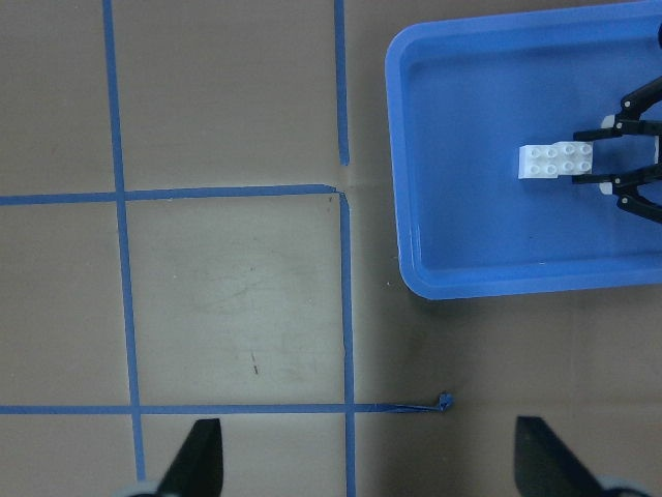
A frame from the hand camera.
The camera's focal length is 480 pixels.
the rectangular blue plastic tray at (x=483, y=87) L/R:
right
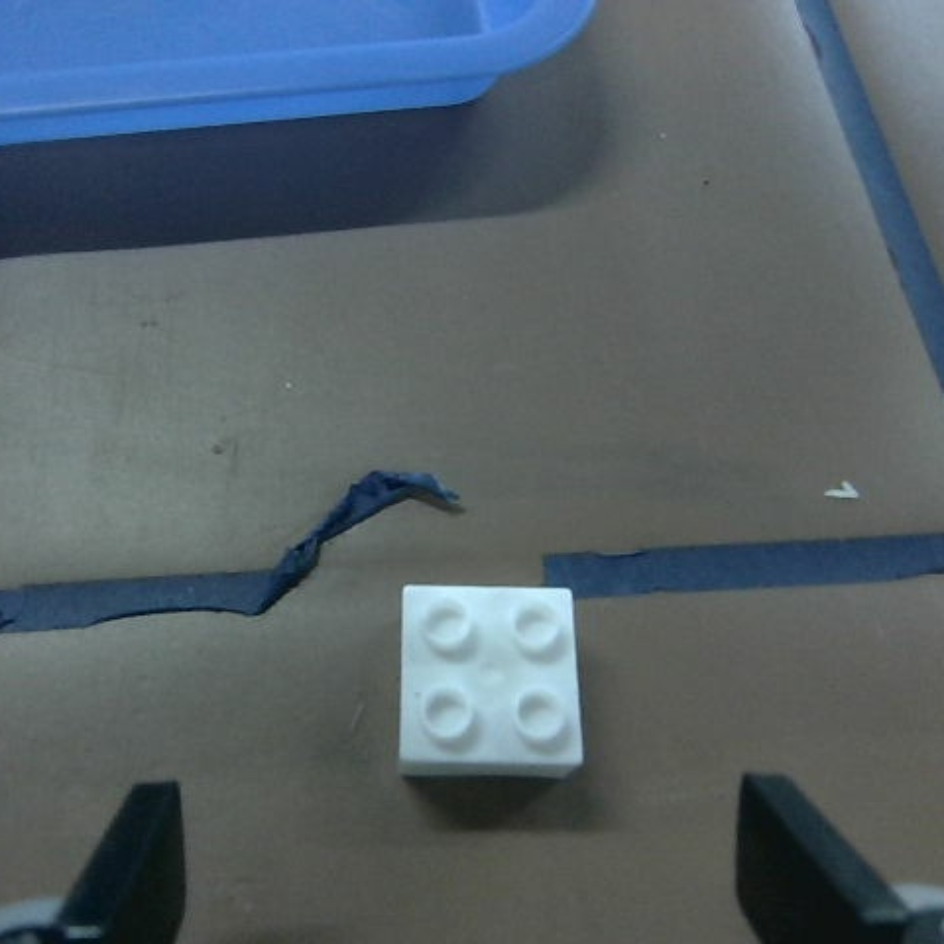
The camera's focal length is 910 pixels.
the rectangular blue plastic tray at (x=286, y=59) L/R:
left
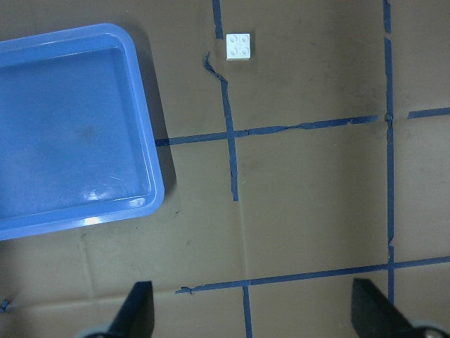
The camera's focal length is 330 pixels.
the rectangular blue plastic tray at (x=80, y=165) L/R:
left
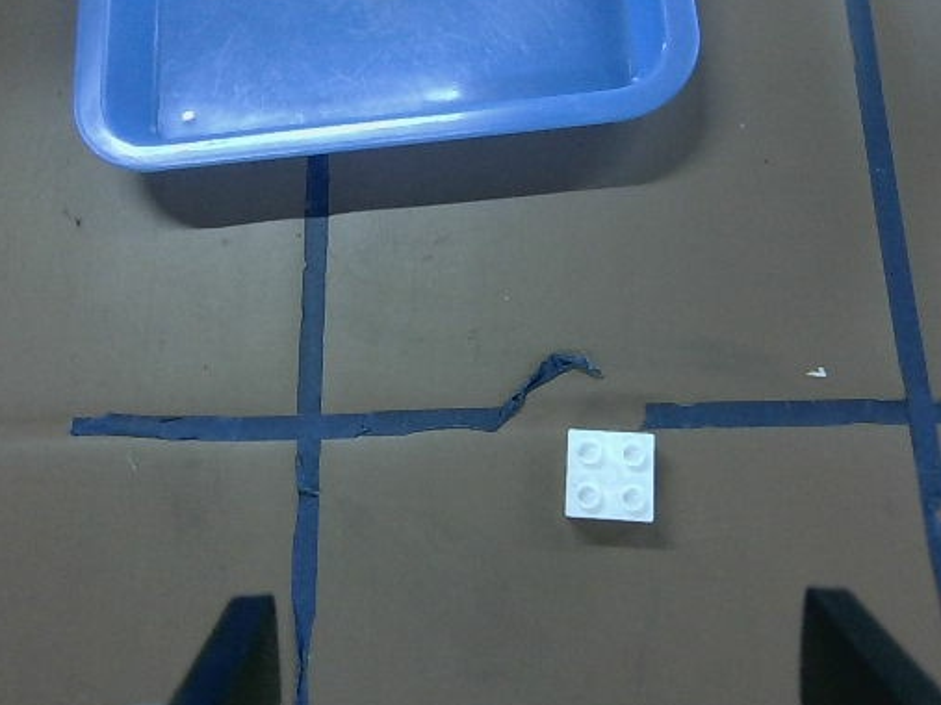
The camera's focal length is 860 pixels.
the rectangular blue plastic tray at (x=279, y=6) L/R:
left
